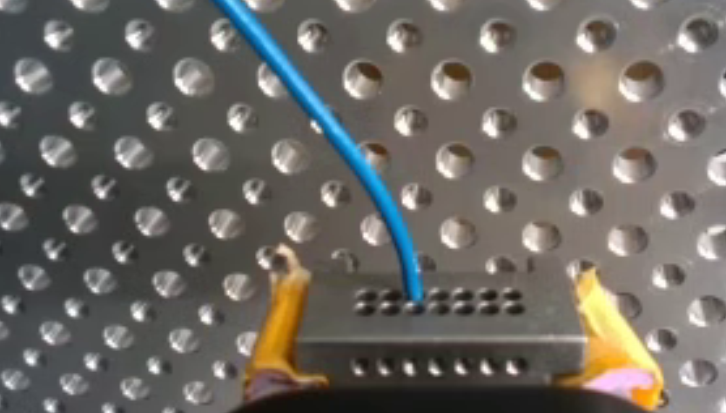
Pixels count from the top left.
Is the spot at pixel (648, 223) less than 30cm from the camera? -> Yes.
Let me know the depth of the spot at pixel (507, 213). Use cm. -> Maybe 18.5cm.
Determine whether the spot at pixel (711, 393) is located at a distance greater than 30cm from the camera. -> No.
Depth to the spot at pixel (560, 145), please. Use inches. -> Roughly 6.8in from the viewpoint.
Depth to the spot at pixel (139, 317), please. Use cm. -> 23.0cm, roughly.
